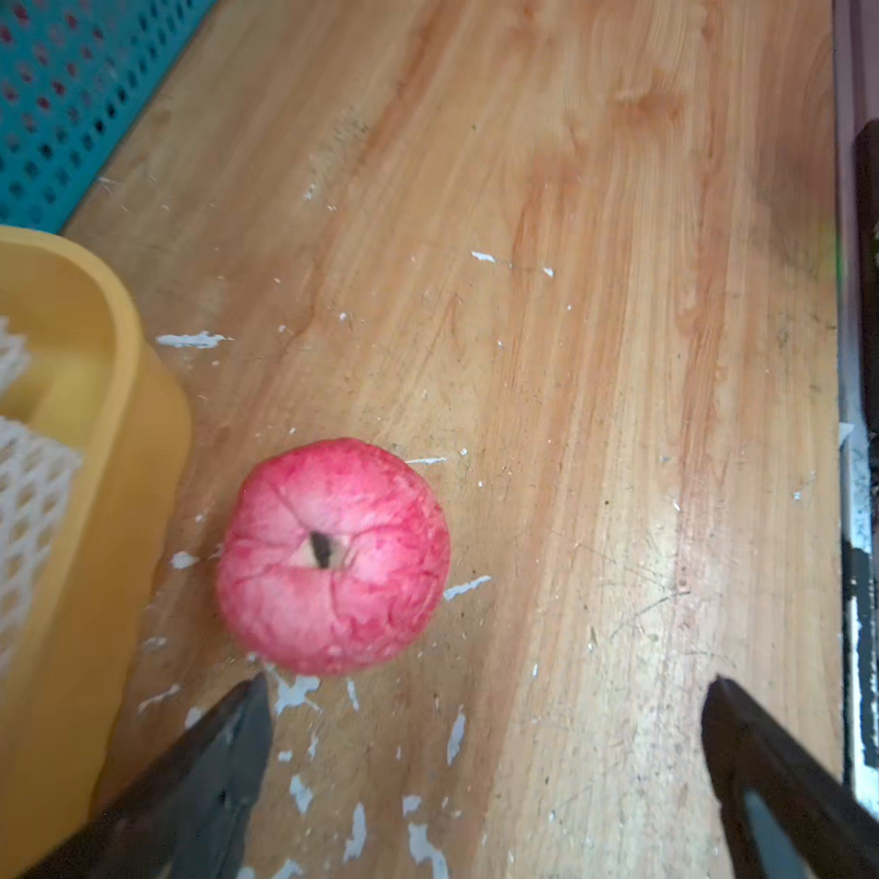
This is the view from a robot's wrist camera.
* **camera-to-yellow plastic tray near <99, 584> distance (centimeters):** 14
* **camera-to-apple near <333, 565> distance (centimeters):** 13
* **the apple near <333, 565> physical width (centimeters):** 6
